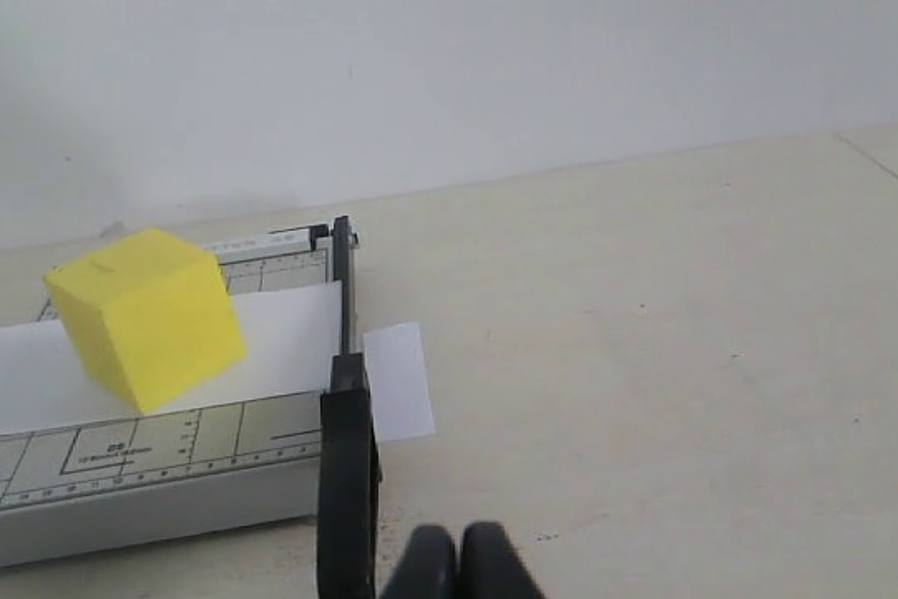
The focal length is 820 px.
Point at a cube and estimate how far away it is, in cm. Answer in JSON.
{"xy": [145, 302], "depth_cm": 37.1}
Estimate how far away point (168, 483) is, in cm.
34.9
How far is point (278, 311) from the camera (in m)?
0.461
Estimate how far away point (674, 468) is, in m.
0.375
